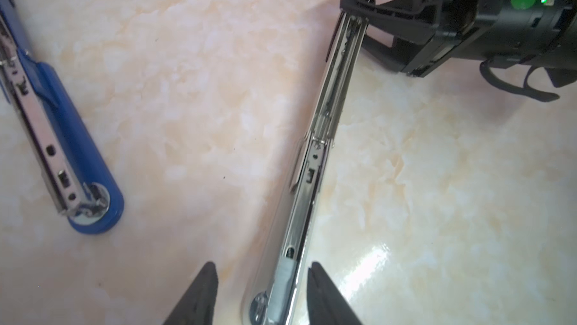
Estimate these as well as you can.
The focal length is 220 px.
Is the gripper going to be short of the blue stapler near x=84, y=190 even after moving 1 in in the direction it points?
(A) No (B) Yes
(B) Yes
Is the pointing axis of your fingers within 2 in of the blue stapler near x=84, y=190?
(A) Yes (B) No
(B) No
